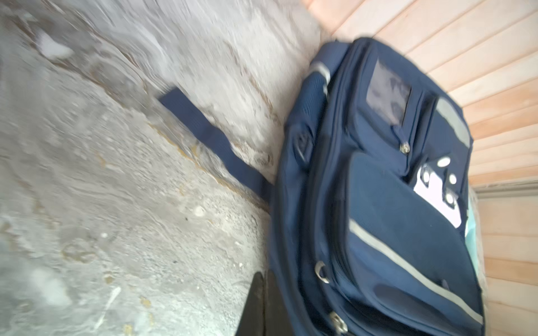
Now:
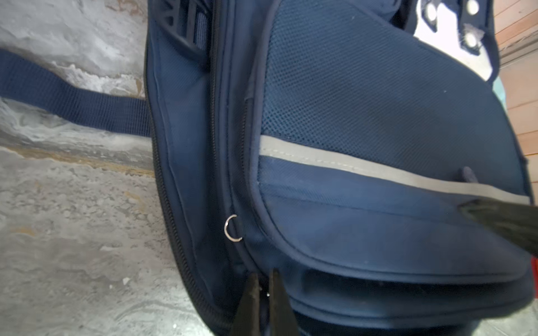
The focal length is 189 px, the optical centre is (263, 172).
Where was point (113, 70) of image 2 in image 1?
[260, 148]
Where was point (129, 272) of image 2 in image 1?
[243, 260]
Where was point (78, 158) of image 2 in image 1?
[237, 190]
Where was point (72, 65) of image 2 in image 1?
[245, 142]
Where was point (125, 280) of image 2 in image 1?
[240, 264]
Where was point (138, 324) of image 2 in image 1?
[240, 293]
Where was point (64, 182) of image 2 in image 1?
[229, 201]
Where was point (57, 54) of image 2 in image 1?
[241, 135]
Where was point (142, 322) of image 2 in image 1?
[242, 292]
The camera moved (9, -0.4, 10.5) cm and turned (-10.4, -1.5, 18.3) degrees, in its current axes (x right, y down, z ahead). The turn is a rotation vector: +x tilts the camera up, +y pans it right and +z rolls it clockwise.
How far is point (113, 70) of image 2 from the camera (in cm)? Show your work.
In image 1: (260, 148)
Lens distortion: small, but non-square pixels can throw off triangulation
Depth ≈ 13.1 cm
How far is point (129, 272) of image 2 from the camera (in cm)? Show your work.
In image 1: (243, 260)
Lens distortion: small, but non-square pixels can throw off triangulation
Depth ≈ 11.7 cm
